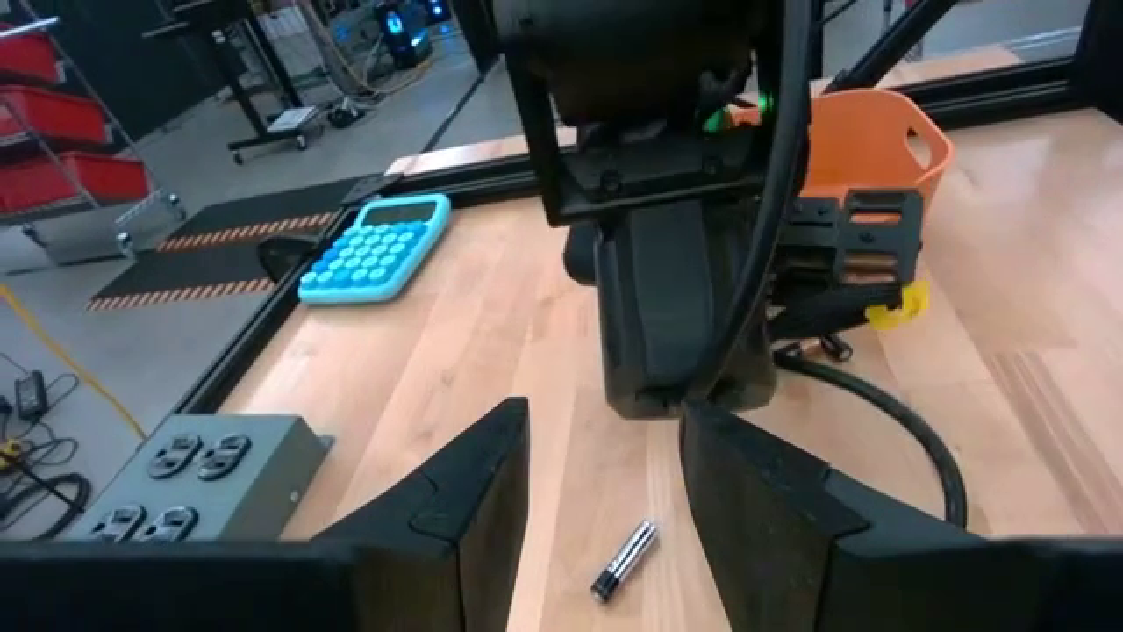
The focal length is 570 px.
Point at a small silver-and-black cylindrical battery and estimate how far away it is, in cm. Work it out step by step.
Position in the image: (615, 573)
Endpoints: (596, 597), (654, 524)
Size in the image = sqrt((654 - 596)^2 + (597 - 524)^2) = 93 px
Actual size ≈ 4.5 cm
Distance = focal length * actual size / size in the image = 570 * 4.5 / 93 = 27.6 cm
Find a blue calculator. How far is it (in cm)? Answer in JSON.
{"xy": [369, 264], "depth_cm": 52.2}
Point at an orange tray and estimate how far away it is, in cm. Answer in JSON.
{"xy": [879, 143], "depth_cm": 42.0}
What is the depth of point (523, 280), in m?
0.486
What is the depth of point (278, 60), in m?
4.361
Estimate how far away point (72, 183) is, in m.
3.060
